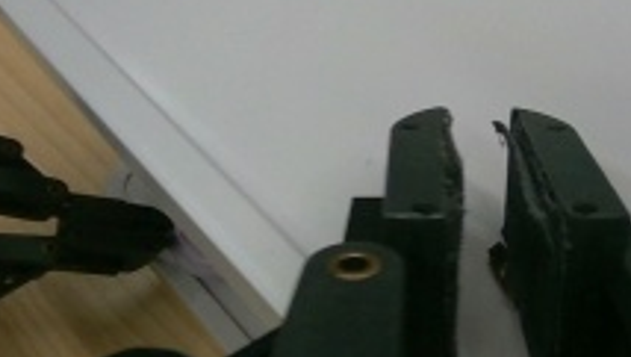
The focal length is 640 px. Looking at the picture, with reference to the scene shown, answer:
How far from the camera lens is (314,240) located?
0.09 m

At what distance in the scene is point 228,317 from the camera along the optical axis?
0.925ft

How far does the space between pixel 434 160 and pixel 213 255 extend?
41mm

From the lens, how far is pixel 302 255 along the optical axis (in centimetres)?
9.2

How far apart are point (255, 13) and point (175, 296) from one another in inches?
7.34

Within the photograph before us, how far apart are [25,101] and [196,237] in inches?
12.08

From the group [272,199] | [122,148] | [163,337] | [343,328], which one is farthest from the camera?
[163,337]

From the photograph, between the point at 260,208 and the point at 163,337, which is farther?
the point at 163,337

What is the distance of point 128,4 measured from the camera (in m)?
0.16

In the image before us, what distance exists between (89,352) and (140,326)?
0.02m

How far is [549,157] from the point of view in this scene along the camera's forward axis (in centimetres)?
8.1

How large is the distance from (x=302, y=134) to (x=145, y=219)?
0.622 ft

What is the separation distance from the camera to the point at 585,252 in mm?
69

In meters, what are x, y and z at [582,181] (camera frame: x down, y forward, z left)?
(0.001, 0.075, -0.033)

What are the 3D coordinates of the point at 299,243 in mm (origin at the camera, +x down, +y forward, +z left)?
(9, 94, 2)

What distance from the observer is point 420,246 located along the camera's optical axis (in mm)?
73

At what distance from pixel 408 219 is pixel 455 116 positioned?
1.69 inches

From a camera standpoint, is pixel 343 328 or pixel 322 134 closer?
pixel 343 328

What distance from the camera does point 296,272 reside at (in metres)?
0.09

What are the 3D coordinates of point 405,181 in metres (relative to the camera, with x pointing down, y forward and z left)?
(0.000, 0.079, -0.011)

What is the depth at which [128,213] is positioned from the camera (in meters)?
0.28

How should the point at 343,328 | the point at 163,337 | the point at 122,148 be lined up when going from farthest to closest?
1. the point at 163,337
2. the point at 122,148
3. the point at 343,328

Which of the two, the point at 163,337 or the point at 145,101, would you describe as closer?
the point at 145,101
